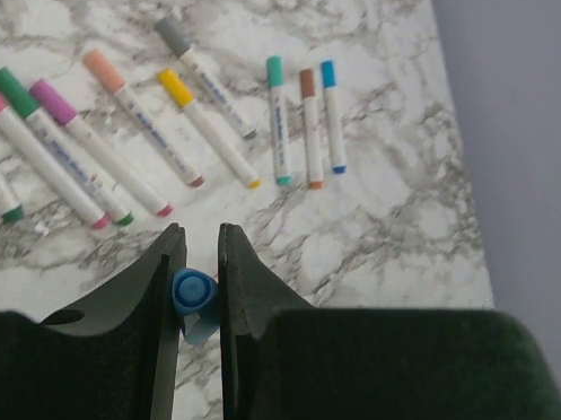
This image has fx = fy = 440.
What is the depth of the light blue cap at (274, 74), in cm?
44.0
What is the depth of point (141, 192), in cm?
30.7
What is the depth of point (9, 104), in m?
0.263
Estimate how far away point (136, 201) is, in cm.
31.1
